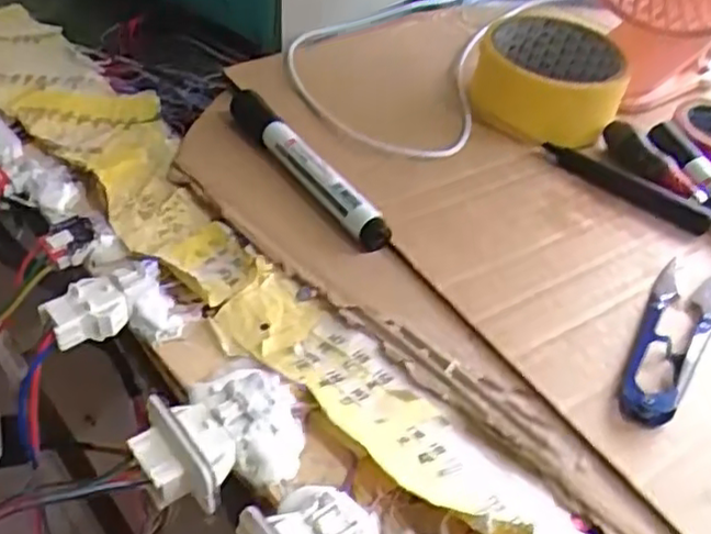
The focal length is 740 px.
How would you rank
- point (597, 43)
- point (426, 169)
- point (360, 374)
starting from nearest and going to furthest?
1. point (360, 374)
2. point (426, 169)
3. point (597, 43)

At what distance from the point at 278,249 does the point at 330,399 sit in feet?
0.279

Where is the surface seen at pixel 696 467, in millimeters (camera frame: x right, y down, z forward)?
(131, 77, 289)

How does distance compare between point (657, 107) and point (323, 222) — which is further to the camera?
point (657, 107)

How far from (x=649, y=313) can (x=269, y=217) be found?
18.5 cm

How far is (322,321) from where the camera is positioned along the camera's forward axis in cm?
32.8

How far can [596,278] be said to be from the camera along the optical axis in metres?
0.366

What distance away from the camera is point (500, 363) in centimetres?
31.9

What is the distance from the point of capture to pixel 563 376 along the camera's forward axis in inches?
12.43

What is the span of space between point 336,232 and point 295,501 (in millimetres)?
142

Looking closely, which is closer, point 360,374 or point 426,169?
point 360,374

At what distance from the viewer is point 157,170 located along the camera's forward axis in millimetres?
388

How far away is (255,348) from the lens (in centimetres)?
31.7

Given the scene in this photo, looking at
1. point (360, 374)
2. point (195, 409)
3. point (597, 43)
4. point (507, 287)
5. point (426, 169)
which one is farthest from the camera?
point (597, 43)

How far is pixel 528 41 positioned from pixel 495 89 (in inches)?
2.57

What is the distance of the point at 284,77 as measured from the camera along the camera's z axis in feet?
1.560

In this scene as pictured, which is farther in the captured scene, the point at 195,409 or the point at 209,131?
the point at 209,131

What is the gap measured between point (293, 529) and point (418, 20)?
1.309 feet

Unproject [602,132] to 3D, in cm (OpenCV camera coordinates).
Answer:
(14.8, -8.0, 44.8)

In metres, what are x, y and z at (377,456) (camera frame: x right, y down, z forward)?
(0.008, 0.071, 0.278)

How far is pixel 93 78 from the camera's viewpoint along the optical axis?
446mm

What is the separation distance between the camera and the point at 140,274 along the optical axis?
0.319 meters

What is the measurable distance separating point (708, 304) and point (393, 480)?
0.183m
